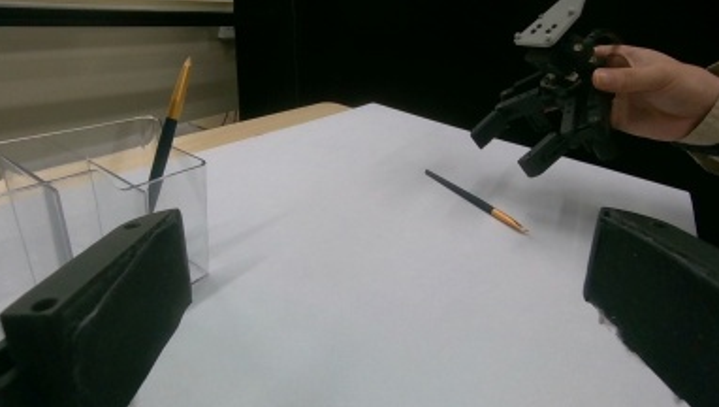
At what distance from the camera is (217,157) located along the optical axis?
462 mm

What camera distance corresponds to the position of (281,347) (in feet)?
0.790

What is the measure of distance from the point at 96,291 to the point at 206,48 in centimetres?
194.0

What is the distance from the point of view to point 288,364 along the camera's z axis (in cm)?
23.1

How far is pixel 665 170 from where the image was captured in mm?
906

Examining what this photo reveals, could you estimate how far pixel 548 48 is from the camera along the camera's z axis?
36.7cm

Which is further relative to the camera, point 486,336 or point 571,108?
point 571,108

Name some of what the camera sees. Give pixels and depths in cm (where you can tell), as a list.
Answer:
- gold ferrule (505,219): 41.3 cm
- clear divided holder (63,185)

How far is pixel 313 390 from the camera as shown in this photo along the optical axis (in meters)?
0.219

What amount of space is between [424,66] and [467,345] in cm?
126.1

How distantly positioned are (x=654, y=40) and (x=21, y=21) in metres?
1.462

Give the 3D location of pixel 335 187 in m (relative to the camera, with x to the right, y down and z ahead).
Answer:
(-0.025, -0.017, 0.435)

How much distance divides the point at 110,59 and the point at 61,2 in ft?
0.789

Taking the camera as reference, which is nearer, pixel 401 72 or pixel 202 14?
pixel 202 14

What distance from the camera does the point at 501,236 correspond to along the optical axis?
1.283 feet

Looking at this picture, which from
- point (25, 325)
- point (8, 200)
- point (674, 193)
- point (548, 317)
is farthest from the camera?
point (674, 193)

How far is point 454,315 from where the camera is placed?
0.287 m

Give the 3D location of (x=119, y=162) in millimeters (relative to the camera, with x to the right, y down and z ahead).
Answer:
(-157, -27, 261)
